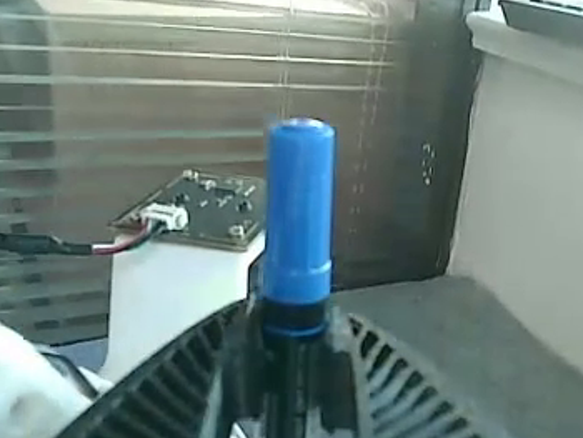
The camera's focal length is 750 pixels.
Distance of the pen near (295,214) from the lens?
I'd estimate 11.8 centimeters.

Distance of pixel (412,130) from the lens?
I'd estimate 76.6 centimeters.

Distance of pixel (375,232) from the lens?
I'd estimate 79.5 centimeters.

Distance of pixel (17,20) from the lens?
I'd estimate 58.9 centimeters.

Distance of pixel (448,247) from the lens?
I'd estimate 82.2 centimeters.

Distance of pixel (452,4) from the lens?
I'd estimate 72.6 centimeters.

